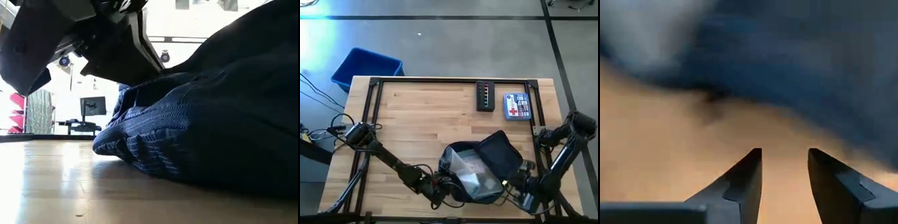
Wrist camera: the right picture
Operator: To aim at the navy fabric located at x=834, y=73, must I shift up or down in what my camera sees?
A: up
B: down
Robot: A: up
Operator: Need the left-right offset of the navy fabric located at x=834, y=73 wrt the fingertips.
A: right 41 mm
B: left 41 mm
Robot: A: right 41 mm
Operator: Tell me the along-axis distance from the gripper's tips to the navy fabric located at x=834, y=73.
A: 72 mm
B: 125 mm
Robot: A: 72 mm
